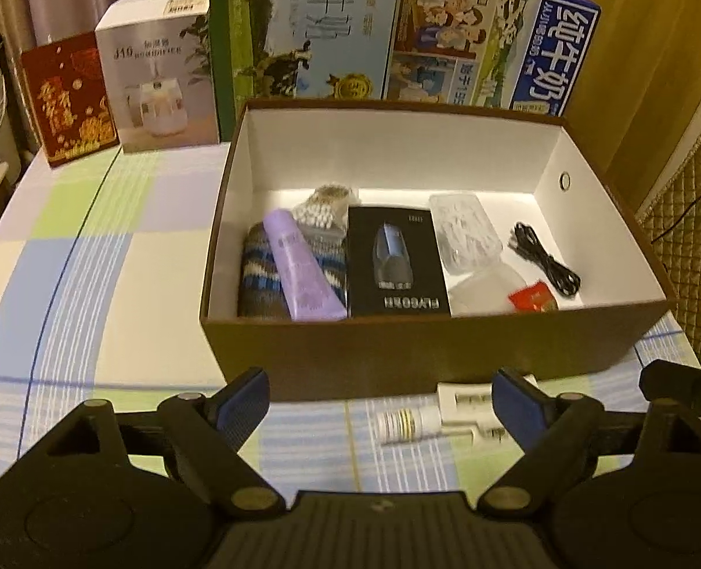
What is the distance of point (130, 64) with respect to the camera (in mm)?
398

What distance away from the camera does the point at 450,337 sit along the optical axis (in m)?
0.262

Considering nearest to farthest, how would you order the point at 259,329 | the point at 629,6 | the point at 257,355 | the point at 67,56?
1. the point at 259,329
2. the point at 257,355
3. the point at 67,56
4. the point at 629,6

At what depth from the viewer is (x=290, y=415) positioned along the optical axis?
0.326 metres

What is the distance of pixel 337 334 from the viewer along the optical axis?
0.247 m

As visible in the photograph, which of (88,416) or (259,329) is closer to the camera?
(88,416)

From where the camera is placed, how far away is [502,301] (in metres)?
0.379

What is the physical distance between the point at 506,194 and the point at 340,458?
360 millimetres

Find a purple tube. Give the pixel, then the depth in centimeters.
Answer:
(303,272), 35.9 centimeters

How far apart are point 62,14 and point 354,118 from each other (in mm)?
1329

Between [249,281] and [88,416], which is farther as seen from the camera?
[249,281]

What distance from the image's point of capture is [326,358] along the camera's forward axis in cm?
27.0

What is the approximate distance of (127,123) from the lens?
461mm

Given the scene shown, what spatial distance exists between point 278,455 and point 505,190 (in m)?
0.388

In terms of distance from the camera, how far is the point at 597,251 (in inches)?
14.70

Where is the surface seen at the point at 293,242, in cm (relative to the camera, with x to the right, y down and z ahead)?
(-4.8, -3.5, 36.7)

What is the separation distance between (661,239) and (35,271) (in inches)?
43.81

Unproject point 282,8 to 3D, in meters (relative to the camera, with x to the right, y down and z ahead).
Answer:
(-0.077, -0.288, 0.385)
